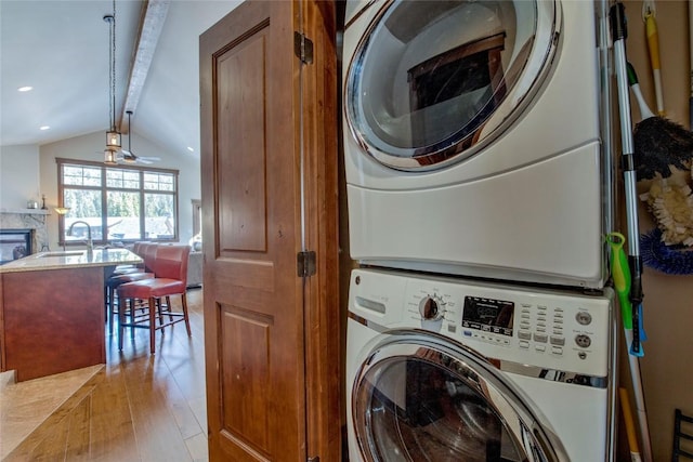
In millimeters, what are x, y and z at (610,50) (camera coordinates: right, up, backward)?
(605, 415, -713)

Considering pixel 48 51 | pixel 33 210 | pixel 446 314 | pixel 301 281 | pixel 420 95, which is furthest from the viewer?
pixel 33 210

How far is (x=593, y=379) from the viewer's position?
0.56 meters

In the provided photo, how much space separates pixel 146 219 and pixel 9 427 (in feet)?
24.3

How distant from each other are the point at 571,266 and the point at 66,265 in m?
3.26

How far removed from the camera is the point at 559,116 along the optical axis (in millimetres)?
602

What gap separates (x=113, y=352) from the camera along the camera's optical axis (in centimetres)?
295

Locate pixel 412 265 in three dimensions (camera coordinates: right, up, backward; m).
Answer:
(0.19, -0.10, -0.89)

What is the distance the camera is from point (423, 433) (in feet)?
2.86

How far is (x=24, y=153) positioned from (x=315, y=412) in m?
9.05

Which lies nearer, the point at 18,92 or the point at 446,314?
the point at 446,314

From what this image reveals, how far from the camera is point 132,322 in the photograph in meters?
3.36

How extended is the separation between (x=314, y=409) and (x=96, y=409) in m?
1.80

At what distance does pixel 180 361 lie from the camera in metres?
2.68

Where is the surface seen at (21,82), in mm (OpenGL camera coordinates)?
(-4360, 1988, -4164)

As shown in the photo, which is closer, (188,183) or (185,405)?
(185,405)

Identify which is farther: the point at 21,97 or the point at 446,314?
the point at 21,97

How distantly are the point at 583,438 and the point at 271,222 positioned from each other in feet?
3.26

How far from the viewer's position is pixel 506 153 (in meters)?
0.66

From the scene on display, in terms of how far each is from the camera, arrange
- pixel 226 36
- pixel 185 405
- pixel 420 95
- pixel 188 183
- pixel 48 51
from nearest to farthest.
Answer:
pixel 420 95 < pixel 226 36 < pixel 185 405 < pixel 48 51 < pixel 188 183

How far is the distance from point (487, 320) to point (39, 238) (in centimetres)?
920

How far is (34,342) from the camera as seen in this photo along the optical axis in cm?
242

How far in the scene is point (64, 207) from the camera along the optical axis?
23.6ft
